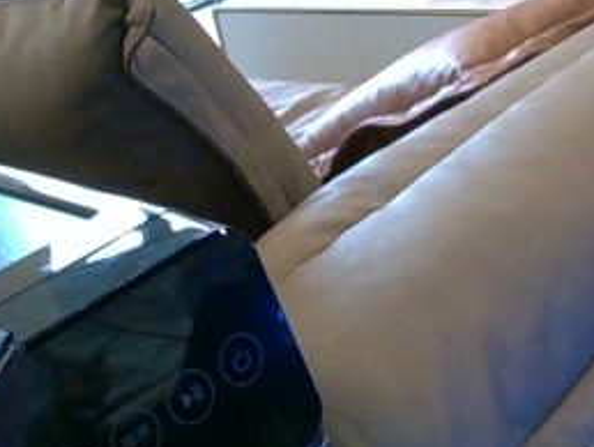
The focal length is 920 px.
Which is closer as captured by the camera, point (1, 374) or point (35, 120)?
point (1, 374)

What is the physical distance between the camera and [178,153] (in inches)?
28.79

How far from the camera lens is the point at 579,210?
0.59 metres

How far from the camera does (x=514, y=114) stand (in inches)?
28.28

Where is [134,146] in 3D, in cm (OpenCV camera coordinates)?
(-12.8, -6.1, 72.8)

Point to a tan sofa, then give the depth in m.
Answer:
(558, 208), 0.586 m

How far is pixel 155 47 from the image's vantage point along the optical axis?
0.67 metres

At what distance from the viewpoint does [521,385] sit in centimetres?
50.0

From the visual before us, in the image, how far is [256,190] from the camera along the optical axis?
762mm

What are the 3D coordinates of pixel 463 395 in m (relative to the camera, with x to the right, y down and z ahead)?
(0.086, 0.088, 0.476)

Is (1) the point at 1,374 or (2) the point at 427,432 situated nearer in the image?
(1) the point at 1,374

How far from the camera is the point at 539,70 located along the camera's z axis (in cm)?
88.2

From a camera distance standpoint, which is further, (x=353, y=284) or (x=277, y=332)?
(x=353, y=284)

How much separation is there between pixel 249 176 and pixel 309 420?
0.41 meters

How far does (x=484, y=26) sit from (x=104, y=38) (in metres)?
0.63

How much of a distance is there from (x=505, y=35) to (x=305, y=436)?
84.9cm

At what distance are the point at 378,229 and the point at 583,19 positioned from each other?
665 millimetres

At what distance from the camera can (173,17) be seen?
2.276ft
